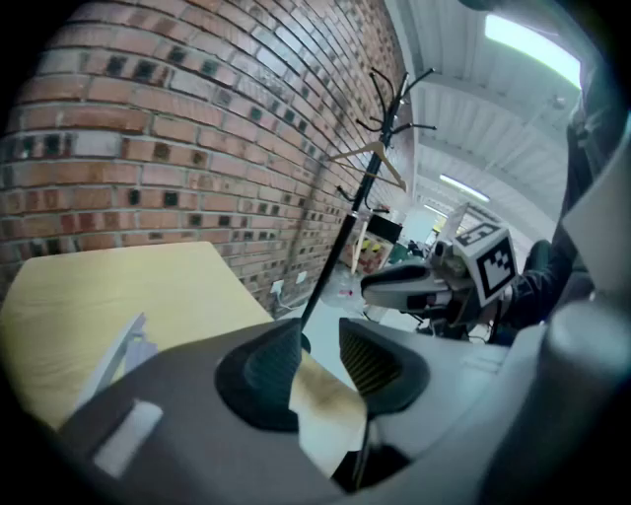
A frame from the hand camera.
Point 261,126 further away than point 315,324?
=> No
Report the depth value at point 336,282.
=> Roughly 55.3 inches
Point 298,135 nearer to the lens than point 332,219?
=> Yes
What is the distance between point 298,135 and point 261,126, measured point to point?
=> Roughly 6.4 inches
